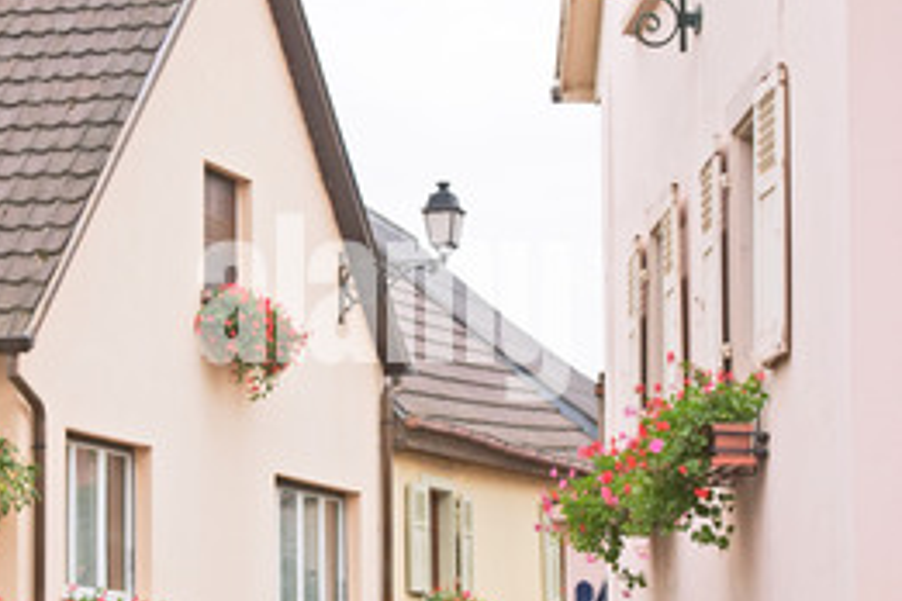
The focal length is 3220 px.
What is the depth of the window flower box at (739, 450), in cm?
1293.8
